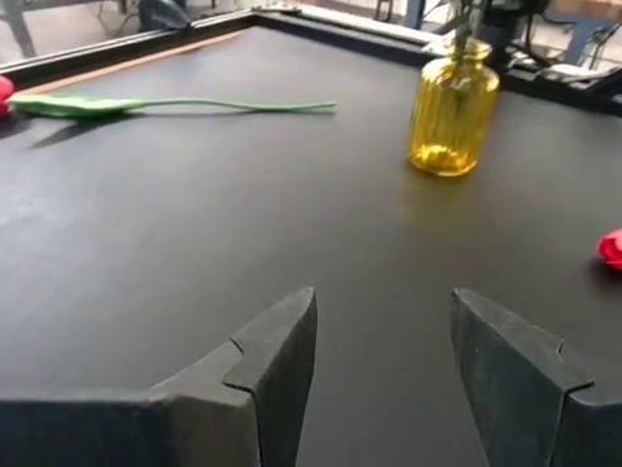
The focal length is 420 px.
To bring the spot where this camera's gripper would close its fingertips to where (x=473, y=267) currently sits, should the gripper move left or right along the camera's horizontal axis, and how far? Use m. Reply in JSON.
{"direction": "right", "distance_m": 0.082}

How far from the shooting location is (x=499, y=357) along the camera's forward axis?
2.99 inches

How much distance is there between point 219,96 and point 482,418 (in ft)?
1.43

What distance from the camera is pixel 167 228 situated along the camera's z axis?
0.919 ft

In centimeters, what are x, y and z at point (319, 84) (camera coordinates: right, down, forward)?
(1.1, -17.3, 49.1)

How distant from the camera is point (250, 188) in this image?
32.0 centimetres

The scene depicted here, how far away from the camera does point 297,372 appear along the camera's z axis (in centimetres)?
8.3

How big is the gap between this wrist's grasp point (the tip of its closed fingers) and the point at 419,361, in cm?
11.0

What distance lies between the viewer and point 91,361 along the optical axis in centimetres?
20.3

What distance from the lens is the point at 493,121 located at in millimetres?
435

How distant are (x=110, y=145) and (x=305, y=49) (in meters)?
0.33

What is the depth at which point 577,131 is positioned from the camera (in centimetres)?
42.2

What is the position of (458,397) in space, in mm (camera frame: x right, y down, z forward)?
(68, 76, 188)

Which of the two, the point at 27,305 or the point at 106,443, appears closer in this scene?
the point at 106,443

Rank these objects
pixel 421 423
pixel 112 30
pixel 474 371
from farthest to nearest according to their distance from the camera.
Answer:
pixel 112 30 → pixel 421 423 → pixel 474 371

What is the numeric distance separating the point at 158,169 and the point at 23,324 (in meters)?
0.15

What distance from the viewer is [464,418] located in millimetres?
180

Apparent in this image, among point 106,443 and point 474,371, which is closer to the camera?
point 106,443

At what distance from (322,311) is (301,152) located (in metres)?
0.18

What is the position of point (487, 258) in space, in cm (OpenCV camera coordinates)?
(11.5, 1.6, 26.3)

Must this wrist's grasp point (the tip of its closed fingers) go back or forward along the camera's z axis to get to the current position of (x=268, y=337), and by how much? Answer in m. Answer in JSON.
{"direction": "back", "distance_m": 0.032}

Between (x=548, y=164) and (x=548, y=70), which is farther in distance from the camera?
(x=548, y=70)

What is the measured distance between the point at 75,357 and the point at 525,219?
29.2cm

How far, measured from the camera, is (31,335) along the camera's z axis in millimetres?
214

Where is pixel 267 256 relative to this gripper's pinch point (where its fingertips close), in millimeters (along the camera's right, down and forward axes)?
(-46, -6, 153)

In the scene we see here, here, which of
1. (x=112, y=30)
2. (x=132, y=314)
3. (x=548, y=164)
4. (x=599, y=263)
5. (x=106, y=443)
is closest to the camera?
(x=106, y=443)

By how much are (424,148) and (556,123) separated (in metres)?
0.21
